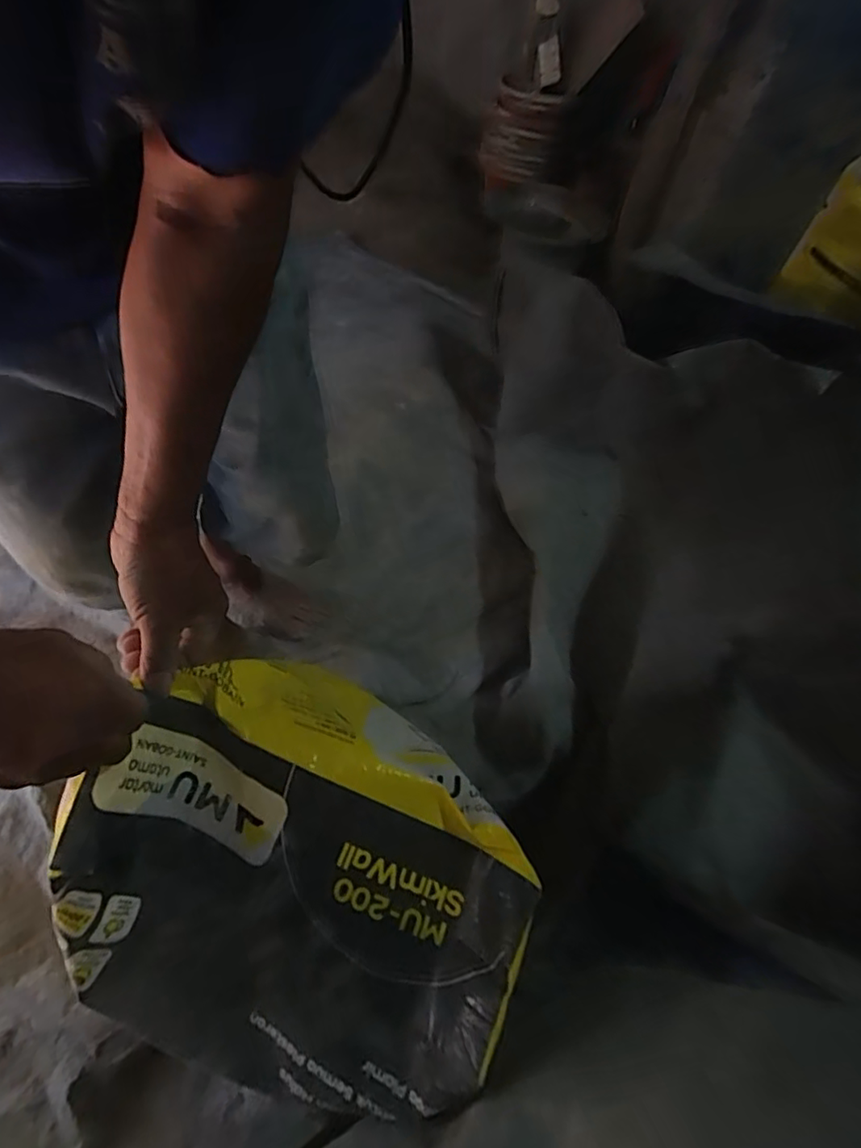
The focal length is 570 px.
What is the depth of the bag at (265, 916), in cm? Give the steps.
Edges: (48, 888), (540, 888)
Real size ~ 35.0 cm
Size in pixels = 540 - 48 = 492 px
Distance from the camera = focal length * real size / size in pixels = 570 * 35.0 / 492 = 40.5 cm
